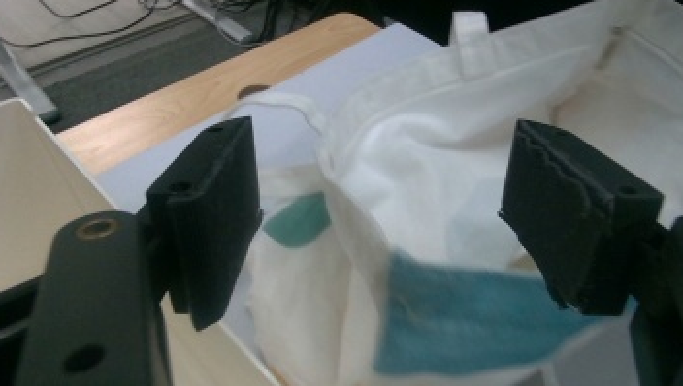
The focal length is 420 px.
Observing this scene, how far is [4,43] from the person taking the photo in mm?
1556

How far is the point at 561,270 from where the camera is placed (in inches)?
3.49

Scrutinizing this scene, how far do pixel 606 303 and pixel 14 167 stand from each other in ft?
0.93

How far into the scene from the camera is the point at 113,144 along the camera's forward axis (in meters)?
0.43

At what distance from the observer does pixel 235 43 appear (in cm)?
171.7

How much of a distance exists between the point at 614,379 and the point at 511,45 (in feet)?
0.85

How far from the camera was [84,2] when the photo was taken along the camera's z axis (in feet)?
5.89

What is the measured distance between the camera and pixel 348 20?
652 mm

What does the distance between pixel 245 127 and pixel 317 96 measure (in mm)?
395

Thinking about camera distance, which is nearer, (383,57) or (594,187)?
(594,187)

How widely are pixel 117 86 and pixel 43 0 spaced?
69.6 cm

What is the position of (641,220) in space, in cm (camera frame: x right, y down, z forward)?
(5.4, 0.5, 7.4)

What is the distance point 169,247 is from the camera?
81mm

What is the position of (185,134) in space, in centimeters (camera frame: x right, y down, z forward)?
(-15.6, -5.8, 42.5)

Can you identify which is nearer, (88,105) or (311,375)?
(311,375)

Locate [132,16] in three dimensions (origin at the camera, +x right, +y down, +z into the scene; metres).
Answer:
(-0.873, -0.741, 1.774)

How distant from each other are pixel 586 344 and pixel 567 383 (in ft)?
0.13

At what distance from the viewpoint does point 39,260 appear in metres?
0.29

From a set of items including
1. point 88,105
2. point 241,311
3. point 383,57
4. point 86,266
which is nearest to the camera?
point 86,266

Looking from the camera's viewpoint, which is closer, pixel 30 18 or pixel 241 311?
pixel 241 311

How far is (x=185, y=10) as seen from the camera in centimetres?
185.4

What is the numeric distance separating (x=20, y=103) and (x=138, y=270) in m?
0.21

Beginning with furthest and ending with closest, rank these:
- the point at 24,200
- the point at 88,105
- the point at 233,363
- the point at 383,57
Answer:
the point at 88,105
the point at 383,57
the point at 24,200
the point at 233,363
